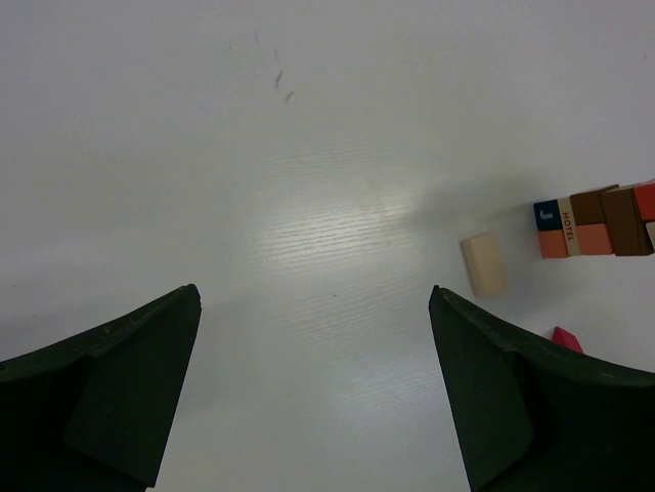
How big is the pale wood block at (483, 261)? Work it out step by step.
Physical size ≈ 6.1 cm
Edge pixels: (477, 236), (493, 296)
Size in the image = √((493 − 477)² + (296 − 236)²) = 62 px
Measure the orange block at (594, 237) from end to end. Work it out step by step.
Physical size ≈ 2.9 cm
Edge pixels: (593, 225), (596, 255)
Size in the image = √((596 − 593)² + (255 − 225)²) = 30 px
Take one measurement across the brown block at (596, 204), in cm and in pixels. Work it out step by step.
Physical size ≈ 3.0 cm
Edge pixels: (593, 190), (601, 222)
Size in the image = √((601 − 593)² + (222 − 190)²) = 33 px
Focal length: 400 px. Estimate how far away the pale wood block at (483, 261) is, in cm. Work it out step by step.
Depth = focal length × physical size ÷ size in the image = 400 × 6.1 ÷ 62 = 39.4 cm
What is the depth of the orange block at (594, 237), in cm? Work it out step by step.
Depth = focal length × physical size ÷ size in the image = 400 × 2.9 ÷ 30 = 38.7 cm
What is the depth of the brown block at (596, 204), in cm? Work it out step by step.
Depth = focal length × physical size ÷ size in the image = 400 × 3.0 ÷ 33 = 36.4 cm
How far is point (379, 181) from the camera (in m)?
0.38
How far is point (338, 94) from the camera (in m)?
0.37
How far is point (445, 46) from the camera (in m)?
0.41
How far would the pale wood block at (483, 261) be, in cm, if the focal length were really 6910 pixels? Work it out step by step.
Depth = focal length × physical size ÷ size in the image = 6910 × 6.1 ÷ 62 = 679.9 cm
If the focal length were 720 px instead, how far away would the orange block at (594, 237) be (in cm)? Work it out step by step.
Depth = focal length × physical size ÷ size in the image = 720 × 2.9 ÷ 30 = 69.6 cm
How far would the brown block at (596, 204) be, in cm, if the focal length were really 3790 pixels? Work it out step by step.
Depth = focal length × physical size ÷ size in the image = 3790 × 3.0 ÷ 33 = 344.5 cm
